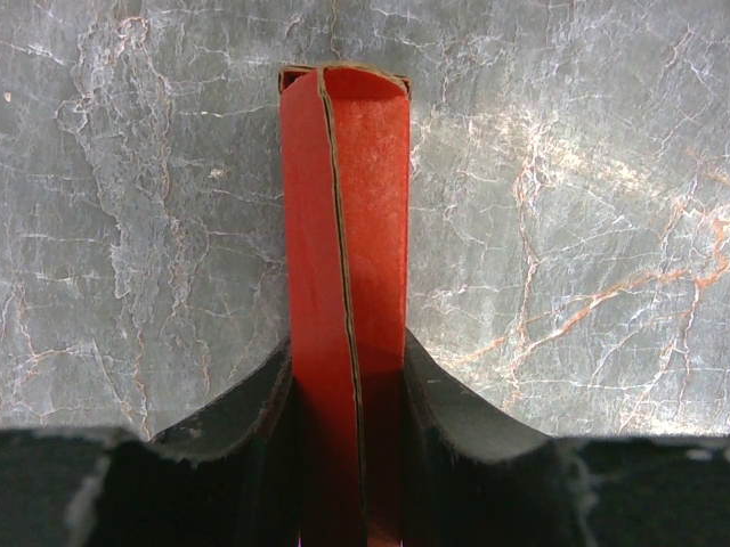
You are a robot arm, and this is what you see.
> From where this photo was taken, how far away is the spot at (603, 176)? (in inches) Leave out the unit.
6.9
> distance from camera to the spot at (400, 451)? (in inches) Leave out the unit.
4.2
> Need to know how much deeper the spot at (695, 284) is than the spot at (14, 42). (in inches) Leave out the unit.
1.0
